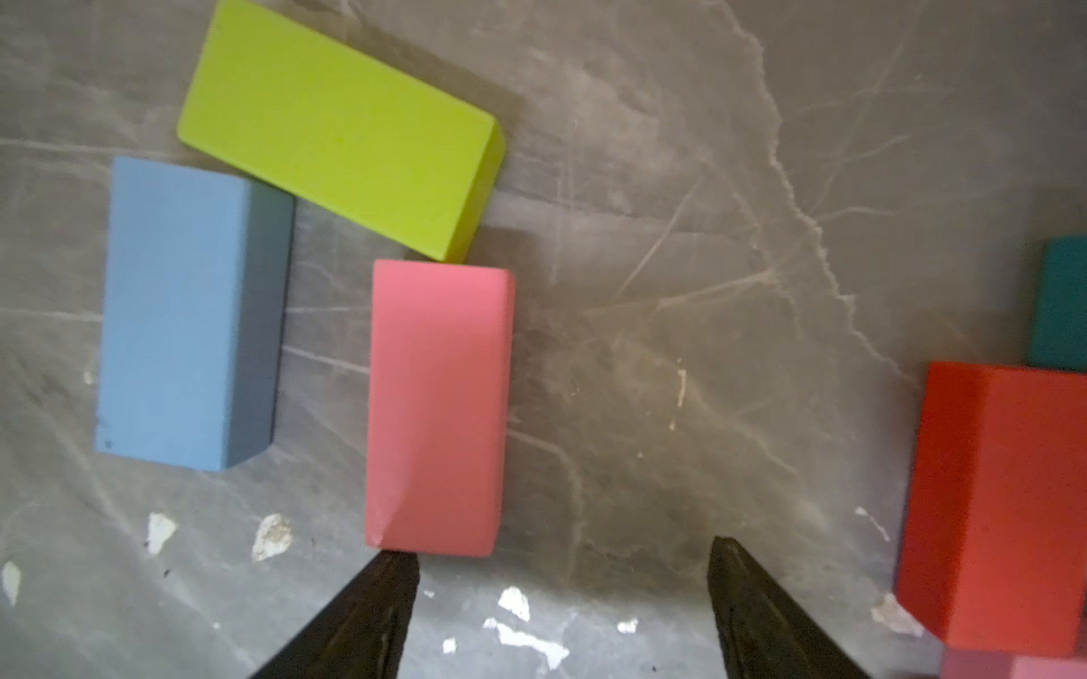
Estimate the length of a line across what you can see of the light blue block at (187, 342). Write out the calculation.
Actual span ≈ 5.9 cm
Edges: (175, 465), (206, 171)
Span in the image = sqrt((206 - 175)^2 + (465 - 171)^2) = 296 px
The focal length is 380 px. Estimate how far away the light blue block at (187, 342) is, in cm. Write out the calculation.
Distance = focal length * actual span / span in the image = 380 * 5.9 / 296 = 7.6 cm
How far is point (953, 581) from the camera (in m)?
0.088
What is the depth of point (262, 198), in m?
0.083
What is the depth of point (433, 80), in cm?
9.0
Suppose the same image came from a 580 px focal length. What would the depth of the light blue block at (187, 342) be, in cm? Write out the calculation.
Distance = focal length * actual span / span in the image = 580 * 5.9 / 296 = 11.6 cm
